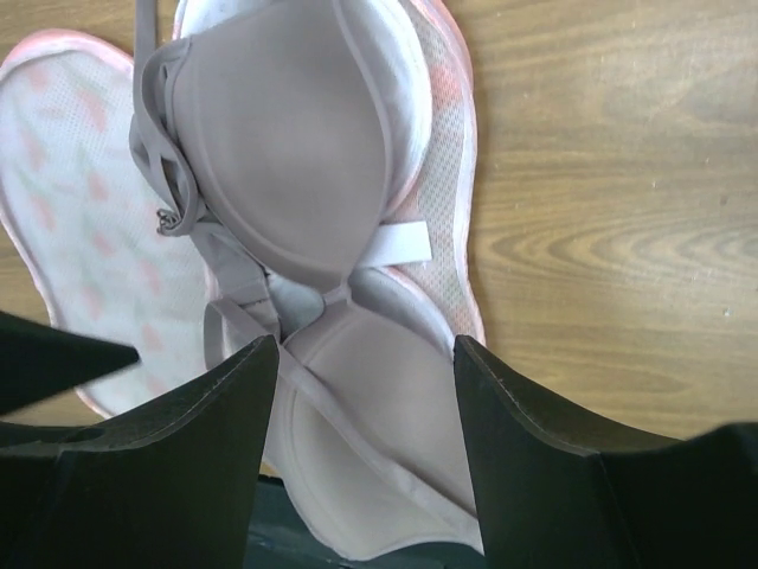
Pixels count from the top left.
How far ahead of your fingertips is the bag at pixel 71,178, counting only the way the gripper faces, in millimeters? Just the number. 195
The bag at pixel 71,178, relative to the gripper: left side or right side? left
